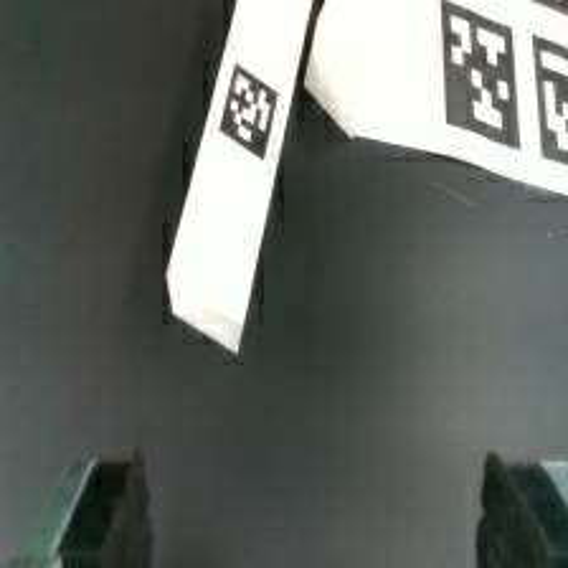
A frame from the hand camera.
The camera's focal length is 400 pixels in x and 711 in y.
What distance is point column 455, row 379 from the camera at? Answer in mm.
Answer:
approximately 197 millimeters
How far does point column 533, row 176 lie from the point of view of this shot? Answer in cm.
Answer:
approximately 22.7 centimeters
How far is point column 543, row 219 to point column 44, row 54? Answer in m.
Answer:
approximately 0.262 meters
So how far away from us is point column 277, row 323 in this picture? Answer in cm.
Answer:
approximately 18.5 centimeters
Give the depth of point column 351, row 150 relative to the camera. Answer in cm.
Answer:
approximately 20.9 centimeters
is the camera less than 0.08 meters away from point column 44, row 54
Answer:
no
